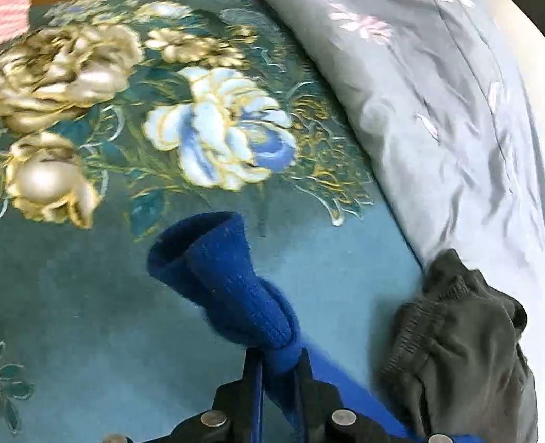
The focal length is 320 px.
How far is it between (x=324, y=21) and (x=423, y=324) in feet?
1.794

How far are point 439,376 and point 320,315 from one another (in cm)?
15.0

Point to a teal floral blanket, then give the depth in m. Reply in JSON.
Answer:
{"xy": [15, 282], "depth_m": 0.187}

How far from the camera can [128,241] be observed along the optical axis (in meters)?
0.252

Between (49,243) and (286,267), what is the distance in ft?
0.734

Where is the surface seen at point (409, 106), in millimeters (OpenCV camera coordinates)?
(245, -217, 517)

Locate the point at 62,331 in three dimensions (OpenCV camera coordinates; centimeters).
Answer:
(-16.0, 7.6, 19.2)

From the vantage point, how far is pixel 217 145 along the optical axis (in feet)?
1.137

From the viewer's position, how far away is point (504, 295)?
0.340 metres

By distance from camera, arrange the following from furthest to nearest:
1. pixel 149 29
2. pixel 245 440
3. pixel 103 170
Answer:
pixel 149 29 → pixel 103 170 → pixel 245 440

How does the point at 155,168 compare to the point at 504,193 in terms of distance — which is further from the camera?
the point at 504,193

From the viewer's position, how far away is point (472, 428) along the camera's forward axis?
276 mm

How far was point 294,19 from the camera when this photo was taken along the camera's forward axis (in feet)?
1.807

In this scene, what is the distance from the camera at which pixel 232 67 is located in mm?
425

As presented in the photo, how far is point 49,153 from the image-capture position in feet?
0.845

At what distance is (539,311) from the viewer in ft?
1.741

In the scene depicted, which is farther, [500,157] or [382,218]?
[500,157]

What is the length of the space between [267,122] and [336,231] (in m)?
0.164
